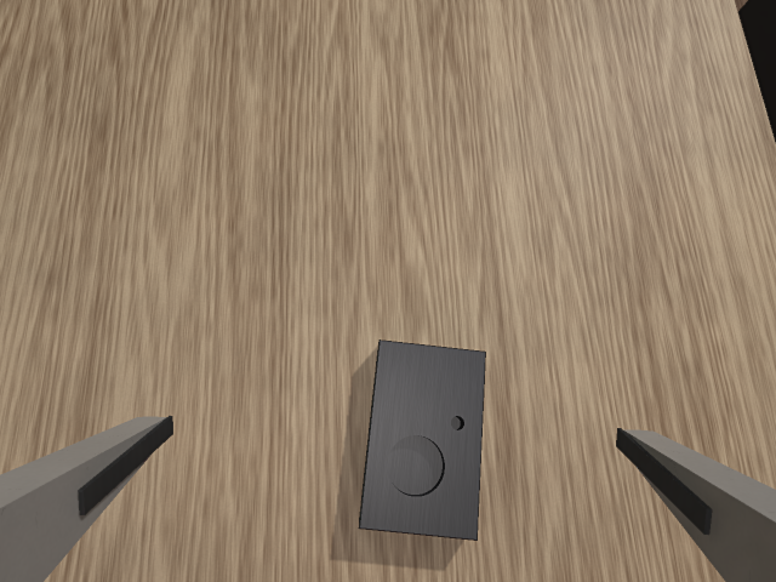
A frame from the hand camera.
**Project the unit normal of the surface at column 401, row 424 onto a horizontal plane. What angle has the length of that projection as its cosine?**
90 degrees

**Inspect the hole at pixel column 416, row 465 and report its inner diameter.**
0.020 metres

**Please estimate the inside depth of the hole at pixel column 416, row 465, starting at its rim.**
0.005 metres

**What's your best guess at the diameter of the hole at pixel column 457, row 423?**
0.005 metres

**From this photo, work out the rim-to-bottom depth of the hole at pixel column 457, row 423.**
0.007 metres

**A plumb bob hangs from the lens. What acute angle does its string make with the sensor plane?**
74 degrees

